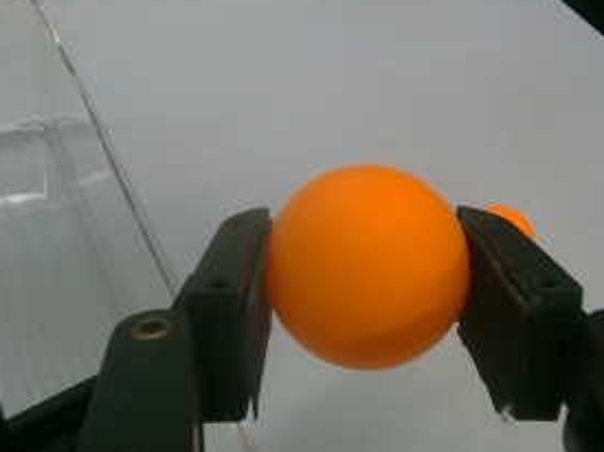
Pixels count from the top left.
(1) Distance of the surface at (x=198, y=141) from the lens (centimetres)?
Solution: 26.8
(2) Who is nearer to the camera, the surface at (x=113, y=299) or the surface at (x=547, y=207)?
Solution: surface at (x=113, y=299)
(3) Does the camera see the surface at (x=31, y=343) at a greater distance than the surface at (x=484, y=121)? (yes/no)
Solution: no
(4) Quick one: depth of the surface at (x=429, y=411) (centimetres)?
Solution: 21.7
